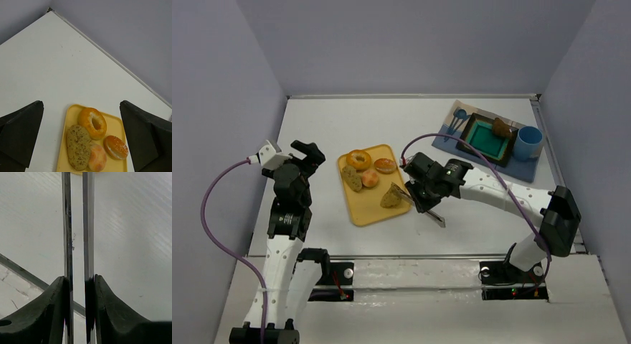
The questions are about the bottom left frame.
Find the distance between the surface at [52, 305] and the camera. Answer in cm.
approx. 9.4 cm

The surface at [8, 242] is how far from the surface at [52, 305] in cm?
approx. 20.2 cm

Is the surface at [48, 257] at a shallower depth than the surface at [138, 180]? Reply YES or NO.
NO

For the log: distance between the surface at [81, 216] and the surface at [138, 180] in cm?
approx. 7.0 cm

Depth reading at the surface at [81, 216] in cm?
approx. 24.4 cm

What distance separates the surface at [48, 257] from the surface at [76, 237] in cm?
approx. 4.8 cm

